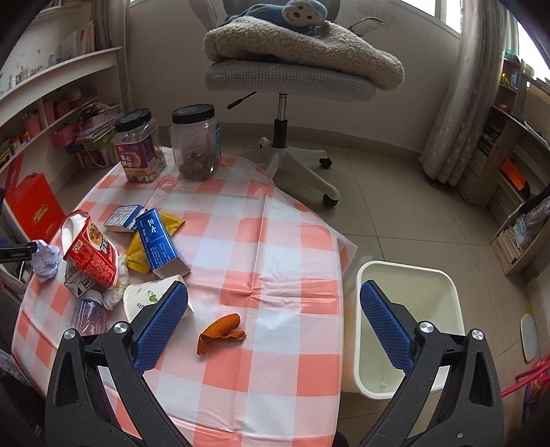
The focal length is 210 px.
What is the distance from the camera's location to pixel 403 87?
918 millimetres

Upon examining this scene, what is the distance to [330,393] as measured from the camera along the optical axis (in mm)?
190

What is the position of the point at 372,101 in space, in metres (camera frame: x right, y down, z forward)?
(0.591, -0.747, 1.036)

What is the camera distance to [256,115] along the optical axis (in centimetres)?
117.9

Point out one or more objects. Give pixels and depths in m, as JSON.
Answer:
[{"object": "office chair", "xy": [292, 79], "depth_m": 0.401}]

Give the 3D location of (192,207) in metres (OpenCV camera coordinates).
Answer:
(-0.163, -0.035, 0.397)

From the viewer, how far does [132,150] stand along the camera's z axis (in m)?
0.38

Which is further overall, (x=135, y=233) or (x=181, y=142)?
(x=181, y=142)

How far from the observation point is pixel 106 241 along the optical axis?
25.0 centimetres

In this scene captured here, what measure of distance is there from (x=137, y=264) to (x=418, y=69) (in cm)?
158.3

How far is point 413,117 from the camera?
1037 millimetres

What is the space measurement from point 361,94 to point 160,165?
55.4 centimetres

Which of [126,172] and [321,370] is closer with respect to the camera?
[321,370]

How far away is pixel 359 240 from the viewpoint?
28.39 inches

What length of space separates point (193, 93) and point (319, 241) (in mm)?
1233

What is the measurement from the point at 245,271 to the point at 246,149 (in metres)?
0.98

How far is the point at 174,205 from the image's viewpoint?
1.303ft

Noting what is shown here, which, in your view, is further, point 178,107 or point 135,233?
point 178,107
